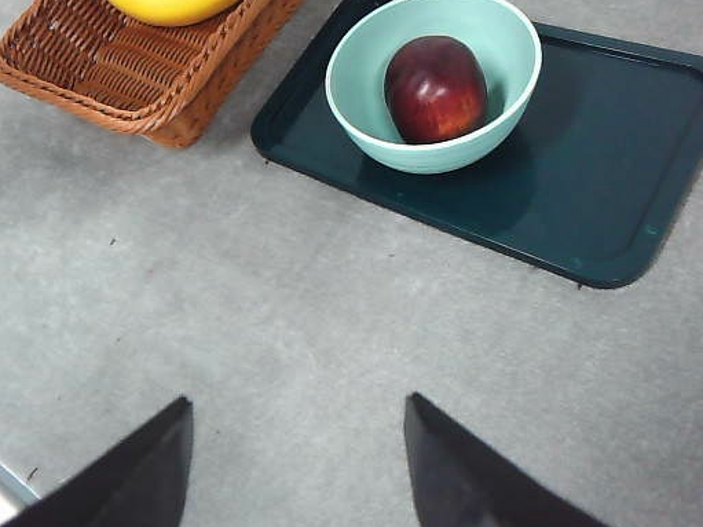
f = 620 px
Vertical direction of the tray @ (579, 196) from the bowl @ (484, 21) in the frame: down
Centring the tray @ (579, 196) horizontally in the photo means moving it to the left.
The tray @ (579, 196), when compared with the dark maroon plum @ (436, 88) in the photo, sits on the right.
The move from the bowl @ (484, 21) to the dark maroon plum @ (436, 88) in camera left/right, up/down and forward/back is 0.034 m to the left, 0.047 m down and 0.025 m back.
